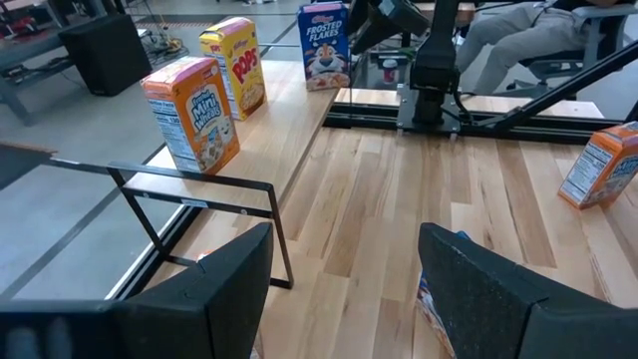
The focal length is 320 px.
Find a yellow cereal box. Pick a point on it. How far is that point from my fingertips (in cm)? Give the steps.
Where the fingertips would meet: at (351, 238), depth ≈ 11.0 cm
Yellow cereal box: at (229, 39), depth ≈ 41.9 cm
Forward = object depth − fingertip depth = 41.9 − 11.0 = 30.9 cm
Right of the fingertips ≈ -13.0 cm
Down from the fingertips ≈ -20.5 cm
Distance = √(forward² + right² + down²) = √(30.9² + (-13.0)² + (-20.5)²) = 39.3 cm
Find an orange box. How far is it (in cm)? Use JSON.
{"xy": [603, 171], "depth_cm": 44.6}
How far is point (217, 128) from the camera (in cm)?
37.6
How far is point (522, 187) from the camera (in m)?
0.544
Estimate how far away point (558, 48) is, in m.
1.778
